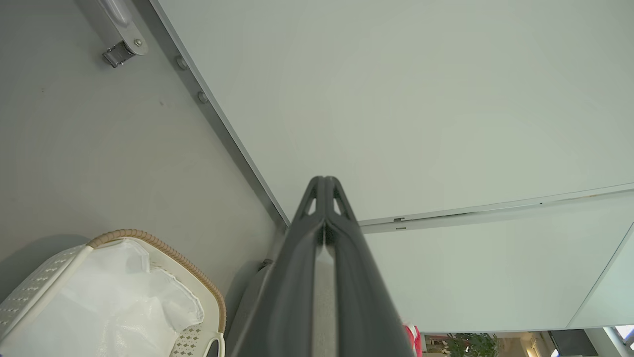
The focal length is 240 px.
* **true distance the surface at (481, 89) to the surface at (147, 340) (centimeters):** 83.4
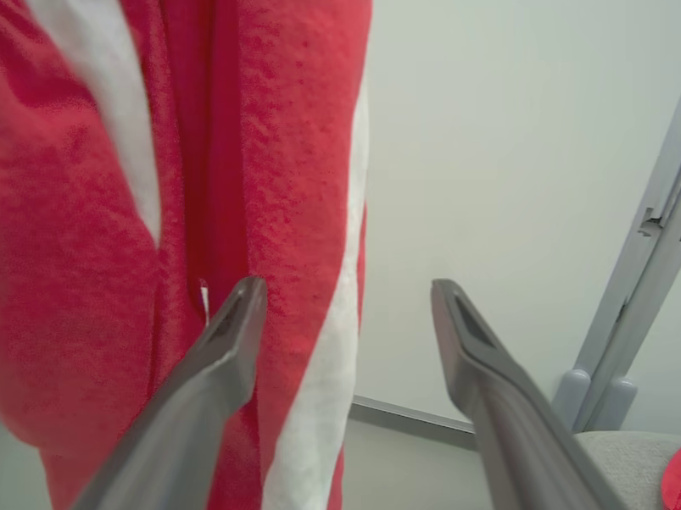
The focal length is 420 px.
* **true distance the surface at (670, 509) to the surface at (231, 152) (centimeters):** 38.9
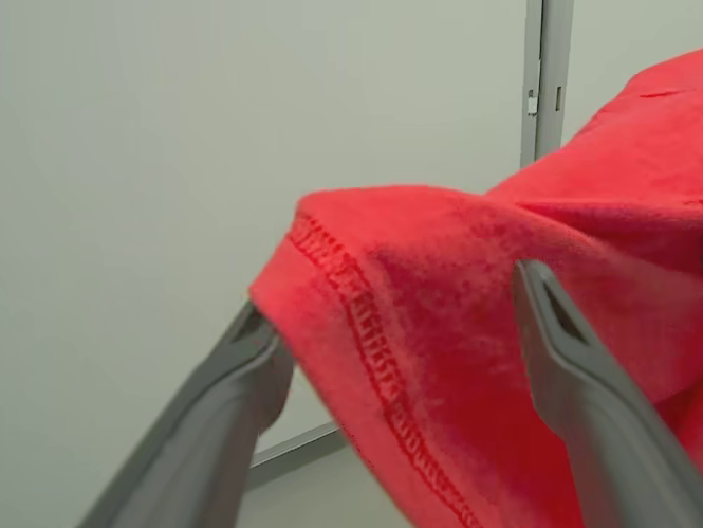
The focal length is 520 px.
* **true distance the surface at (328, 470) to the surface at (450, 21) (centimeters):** 63.1
